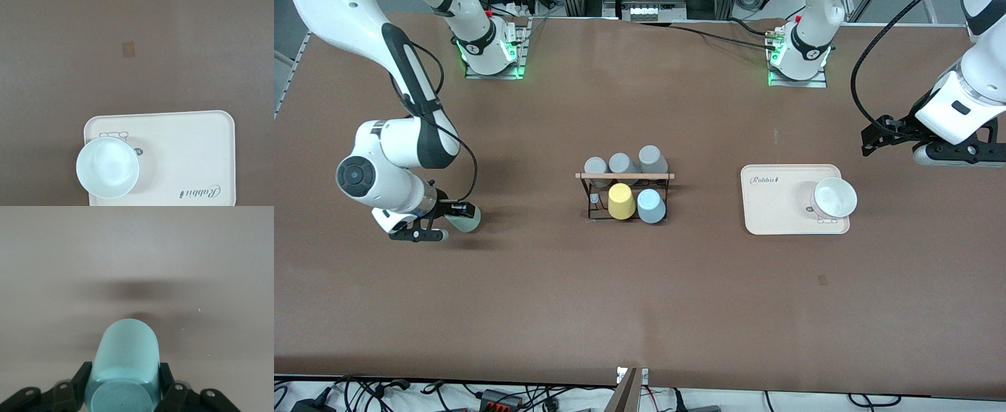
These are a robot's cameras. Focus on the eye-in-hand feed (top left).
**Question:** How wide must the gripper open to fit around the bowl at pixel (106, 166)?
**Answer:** I'd say 11.9 cm.

